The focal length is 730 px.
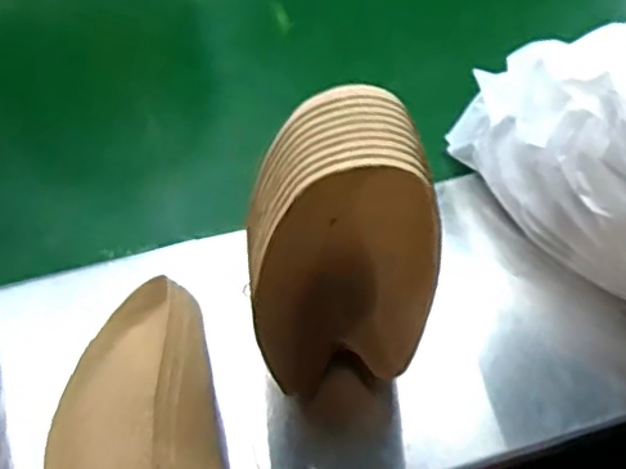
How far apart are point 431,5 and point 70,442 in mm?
588

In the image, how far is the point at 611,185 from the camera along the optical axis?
0.52 meters

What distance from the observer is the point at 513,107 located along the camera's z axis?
578 mm

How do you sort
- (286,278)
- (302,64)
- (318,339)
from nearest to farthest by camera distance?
(286,278), (318,339), (302,64)

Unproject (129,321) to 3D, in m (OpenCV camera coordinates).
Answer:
(-0.134, 0.064, 0.532)

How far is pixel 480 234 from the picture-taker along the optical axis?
25.23 inches

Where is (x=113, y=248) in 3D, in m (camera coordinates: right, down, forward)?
(-0.171, 0.012, 0.629)

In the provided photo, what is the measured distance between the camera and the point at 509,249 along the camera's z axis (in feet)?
2.05

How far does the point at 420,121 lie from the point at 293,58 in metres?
0.15

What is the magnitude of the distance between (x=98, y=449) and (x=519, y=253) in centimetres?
36.9

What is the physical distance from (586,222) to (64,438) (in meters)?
0.39

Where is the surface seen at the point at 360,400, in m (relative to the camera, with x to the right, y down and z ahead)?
(0.035, 0.121, 0.531)

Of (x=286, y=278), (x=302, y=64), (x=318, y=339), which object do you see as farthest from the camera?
(x=302, y=64)

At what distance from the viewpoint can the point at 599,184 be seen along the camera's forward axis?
52.5 centimetres

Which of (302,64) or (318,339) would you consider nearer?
(318,339)

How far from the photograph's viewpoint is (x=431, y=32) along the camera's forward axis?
78.4cm

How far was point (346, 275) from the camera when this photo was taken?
50.6 centimetres

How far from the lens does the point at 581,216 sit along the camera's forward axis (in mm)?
541

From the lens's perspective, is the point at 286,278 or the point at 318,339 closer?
the point at 286,278

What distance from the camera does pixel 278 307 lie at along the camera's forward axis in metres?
0.45

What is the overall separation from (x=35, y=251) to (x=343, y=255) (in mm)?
264

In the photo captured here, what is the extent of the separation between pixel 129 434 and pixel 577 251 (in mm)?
354

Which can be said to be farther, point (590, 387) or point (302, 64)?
point (302, 64)
